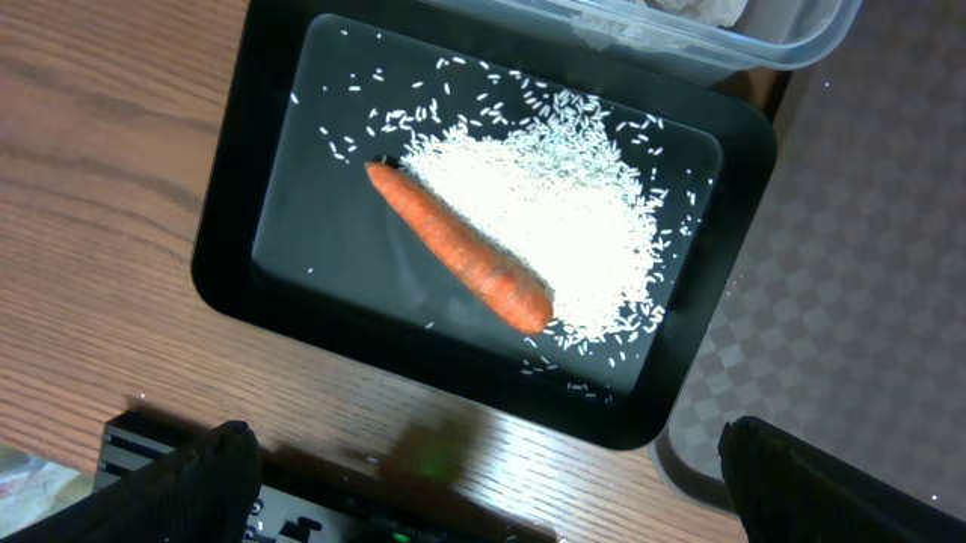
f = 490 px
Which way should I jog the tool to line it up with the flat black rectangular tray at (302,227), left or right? left
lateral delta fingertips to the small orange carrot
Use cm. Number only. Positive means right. -1.4
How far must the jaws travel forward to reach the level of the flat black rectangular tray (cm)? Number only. 20.9
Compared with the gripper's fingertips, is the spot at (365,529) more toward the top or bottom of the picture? bottom
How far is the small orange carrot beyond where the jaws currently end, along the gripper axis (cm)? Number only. 17.5
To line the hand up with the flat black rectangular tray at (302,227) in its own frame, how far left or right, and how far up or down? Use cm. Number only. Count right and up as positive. -11.2, -3.4
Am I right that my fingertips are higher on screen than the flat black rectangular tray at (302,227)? no
